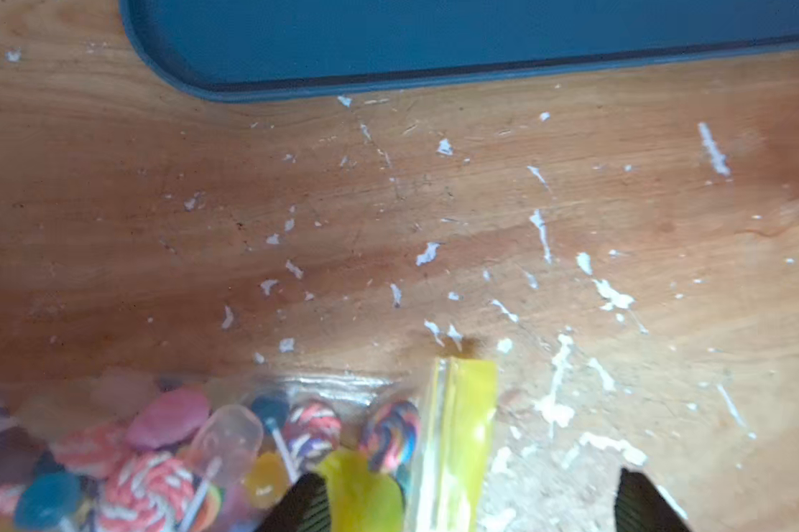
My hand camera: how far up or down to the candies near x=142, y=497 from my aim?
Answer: down: 0.045 meters
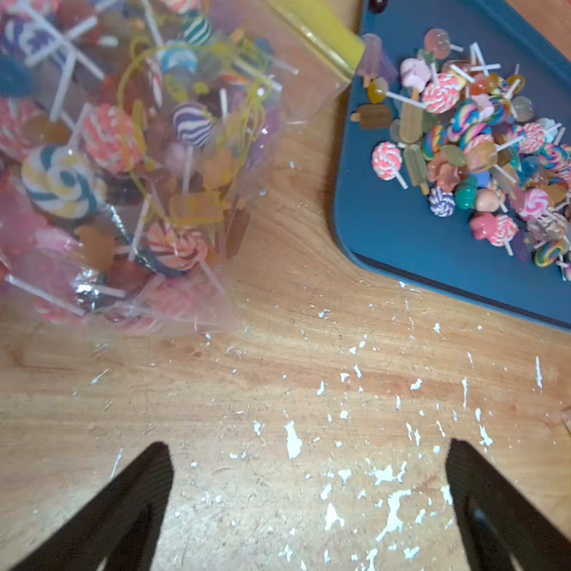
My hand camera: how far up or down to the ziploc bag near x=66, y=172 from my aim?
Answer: up: 0.065 meters
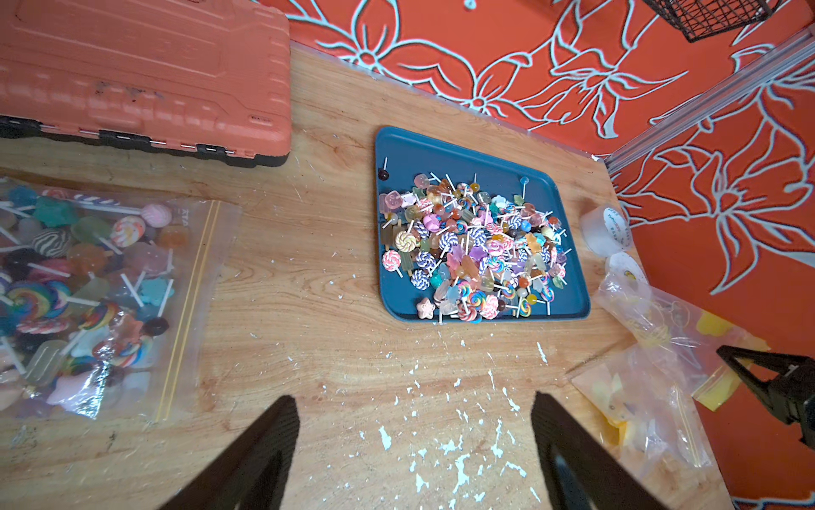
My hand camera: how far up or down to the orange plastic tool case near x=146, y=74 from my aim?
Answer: up: 0.101 meters
